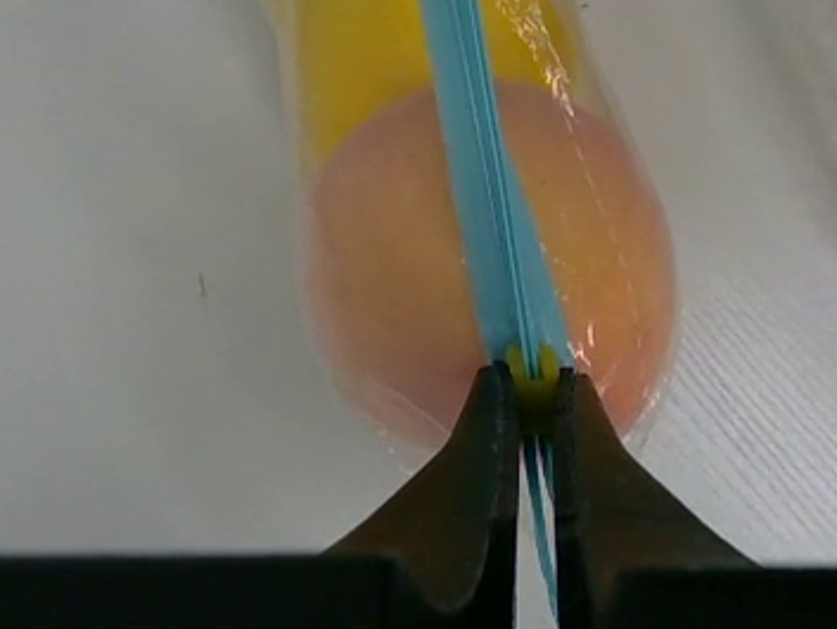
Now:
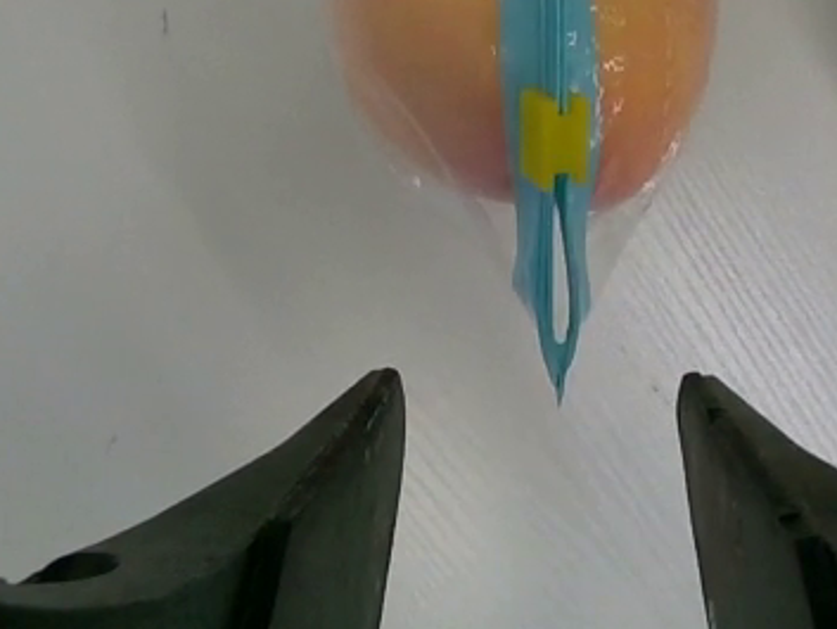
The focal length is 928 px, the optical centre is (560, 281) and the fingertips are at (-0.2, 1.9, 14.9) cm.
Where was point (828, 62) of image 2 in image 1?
[831, 234]
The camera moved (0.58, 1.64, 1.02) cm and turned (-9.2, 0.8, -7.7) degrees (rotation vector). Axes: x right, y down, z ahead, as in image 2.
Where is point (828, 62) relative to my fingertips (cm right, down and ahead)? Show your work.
Match in image 1: (831, 234)
Lens distortion: small
With the camera's turn undone = (831, 234) rotated by (9.2, -0.8, 7.7) degrees = (836, 120)
Parallax in y = 120 − 62 = 58 px
Pixels from centre = 120 − 281 = -161 px
Depth = (focal length × move down − pixels from centre × move ahead) / parallax = (928 × 1.64 − (-161) × 1.02) / 58 = (1521.92 − (-164.22)) / 58 = 1686.14 / 58 = 29.1 cm
Right of the camera = (x − centre x) × depth / focal length = (828 − 560) × 29.1 / 928 = 8.4 cm
Down from the camera = (y − centre y) × depth / focal length = (62 − 281) × 29.1 / 928 = -6.9 cm
Offset = (right, down, depth) − fingertips = (8.4, -6.9, 29.1) − (-0.2, 1.9, 14.9) = (8.6, -8.8, 14.2) cm
Between the fingers? no
